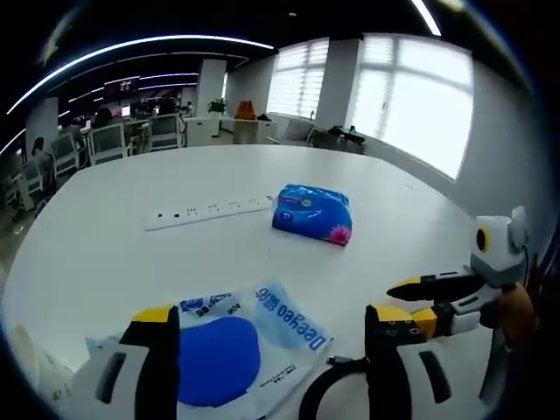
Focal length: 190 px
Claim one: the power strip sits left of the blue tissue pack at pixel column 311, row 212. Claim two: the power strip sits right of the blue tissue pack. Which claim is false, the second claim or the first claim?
the second claim
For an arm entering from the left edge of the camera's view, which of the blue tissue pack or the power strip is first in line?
the power strip
